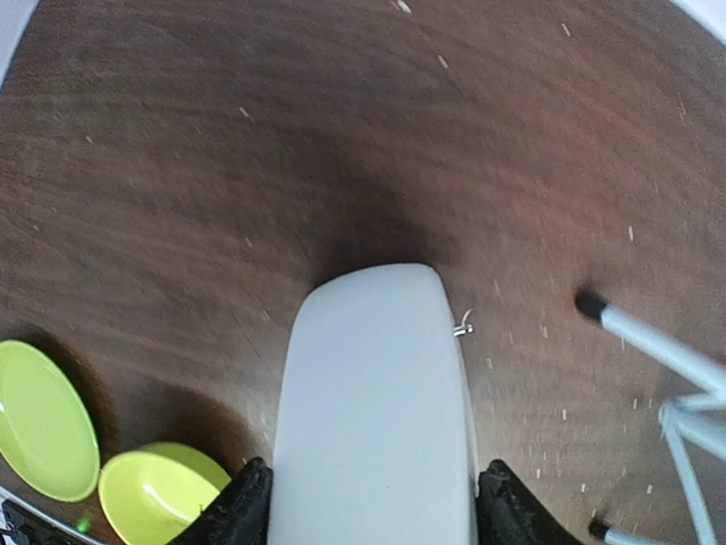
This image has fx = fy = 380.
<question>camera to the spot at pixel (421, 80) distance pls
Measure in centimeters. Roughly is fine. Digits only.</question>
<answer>24</answer>
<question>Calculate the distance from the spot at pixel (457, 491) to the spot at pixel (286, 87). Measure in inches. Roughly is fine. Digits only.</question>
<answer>10</answer>
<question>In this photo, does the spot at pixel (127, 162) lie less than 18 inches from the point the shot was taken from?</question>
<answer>Yes</answer>
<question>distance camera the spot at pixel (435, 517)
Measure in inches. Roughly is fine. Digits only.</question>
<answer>3</answer>
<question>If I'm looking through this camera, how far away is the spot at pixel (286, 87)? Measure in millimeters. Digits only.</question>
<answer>235</answer>
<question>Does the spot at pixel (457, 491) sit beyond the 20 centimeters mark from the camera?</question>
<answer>No</answer>
